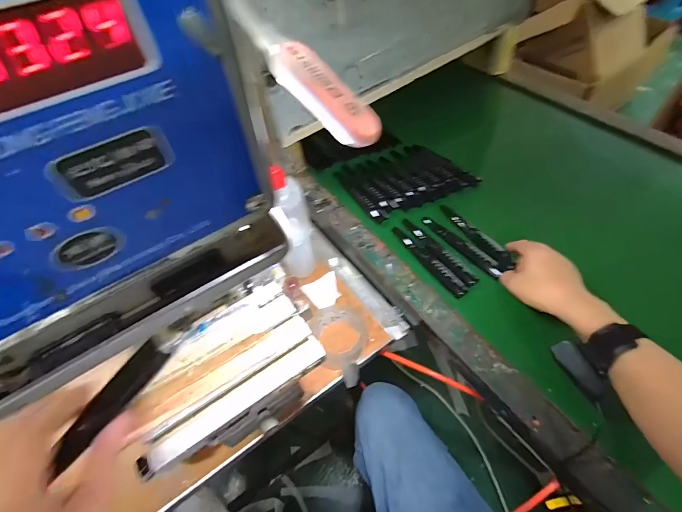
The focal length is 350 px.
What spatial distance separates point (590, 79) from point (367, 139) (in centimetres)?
184.9

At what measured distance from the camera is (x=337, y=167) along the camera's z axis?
77.2 cm

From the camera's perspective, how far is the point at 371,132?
0.665ft

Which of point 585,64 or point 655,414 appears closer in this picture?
point 655,414

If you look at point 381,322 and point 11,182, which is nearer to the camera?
point 11,182

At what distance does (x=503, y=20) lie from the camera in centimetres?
82.6

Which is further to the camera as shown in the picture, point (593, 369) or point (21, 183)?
point (593, 369)

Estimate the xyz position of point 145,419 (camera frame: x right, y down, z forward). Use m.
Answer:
(-0.189, 0.158, 0.337)

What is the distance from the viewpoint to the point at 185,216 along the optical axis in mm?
147

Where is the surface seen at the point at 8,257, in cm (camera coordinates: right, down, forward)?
(-10.9, 0.1, 11.5)

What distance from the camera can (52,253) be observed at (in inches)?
4.83

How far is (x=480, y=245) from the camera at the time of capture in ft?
2.007

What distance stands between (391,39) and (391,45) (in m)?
0.011

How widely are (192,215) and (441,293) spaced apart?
0.514 meters

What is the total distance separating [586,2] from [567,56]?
19.2cm

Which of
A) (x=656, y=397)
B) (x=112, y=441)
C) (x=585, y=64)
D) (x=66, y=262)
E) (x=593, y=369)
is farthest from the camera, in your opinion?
(x=585, y=64)

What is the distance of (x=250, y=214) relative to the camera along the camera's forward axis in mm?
166

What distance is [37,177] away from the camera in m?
0.104

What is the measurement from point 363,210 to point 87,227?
1.923ft

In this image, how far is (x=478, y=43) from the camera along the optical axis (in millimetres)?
842

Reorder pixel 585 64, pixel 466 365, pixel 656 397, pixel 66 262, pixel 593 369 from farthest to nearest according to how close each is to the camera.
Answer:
1. pixel 585 64
2. pixel 466 365
3. pixel 593 369
4. pixel 656 397
5. pixel 66 262

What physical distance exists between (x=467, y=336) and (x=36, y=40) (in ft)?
1.760

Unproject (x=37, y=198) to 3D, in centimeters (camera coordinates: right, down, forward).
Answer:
(-9.5, -1.8, 10.8)
